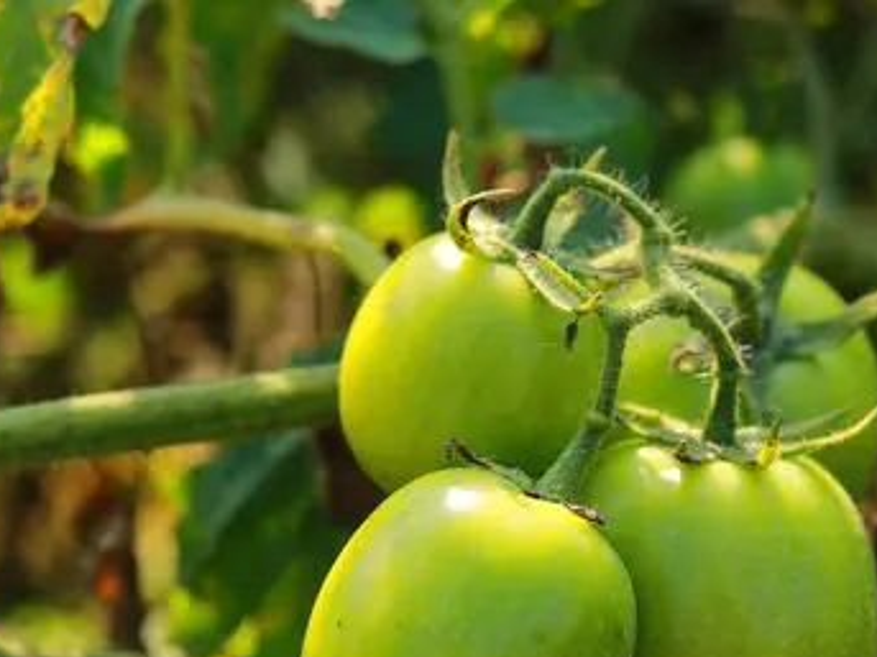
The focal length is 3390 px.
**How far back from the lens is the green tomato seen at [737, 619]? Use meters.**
0.600 m

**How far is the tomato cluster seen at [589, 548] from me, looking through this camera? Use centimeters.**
58.4 cm

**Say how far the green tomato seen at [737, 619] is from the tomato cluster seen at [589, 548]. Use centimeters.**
3.3 cm

